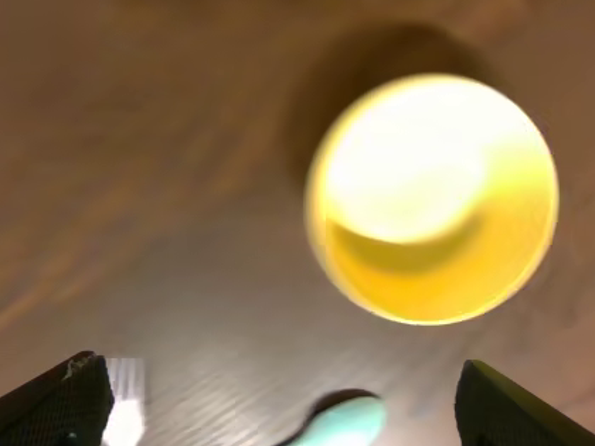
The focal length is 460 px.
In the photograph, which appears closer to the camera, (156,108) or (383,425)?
(156,108)

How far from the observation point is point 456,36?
253 millimetres

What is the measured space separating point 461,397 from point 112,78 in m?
0.23

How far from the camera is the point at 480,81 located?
0.26 metres

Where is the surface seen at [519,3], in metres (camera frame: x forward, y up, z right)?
(0.254, 0.119, 0.120)

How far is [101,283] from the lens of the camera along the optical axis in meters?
0.26

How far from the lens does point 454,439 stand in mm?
290

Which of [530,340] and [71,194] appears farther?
[530,340]

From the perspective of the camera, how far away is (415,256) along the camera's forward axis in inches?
10.50

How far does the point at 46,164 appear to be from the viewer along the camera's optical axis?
24.5 centimetres

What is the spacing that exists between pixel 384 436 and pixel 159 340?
0.15m

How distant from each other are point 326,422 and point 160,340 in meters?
0.11

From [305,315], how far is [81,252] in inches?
5.23

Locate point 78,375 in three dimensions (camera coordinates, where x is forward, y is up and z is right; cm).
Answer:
(8.1, -2.8, -4.0)

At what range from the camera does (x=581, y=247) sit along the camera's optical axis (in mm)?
278

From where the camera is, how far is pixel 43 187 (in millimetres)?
246

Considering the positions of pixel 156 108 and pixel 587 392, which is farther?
pixel 587 392

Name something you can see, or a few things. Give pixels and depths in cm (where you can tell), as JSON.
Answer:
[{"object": "fork", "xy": [122, 412]}, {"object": "spoon", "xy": [315, 433], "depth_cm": 27.9}]
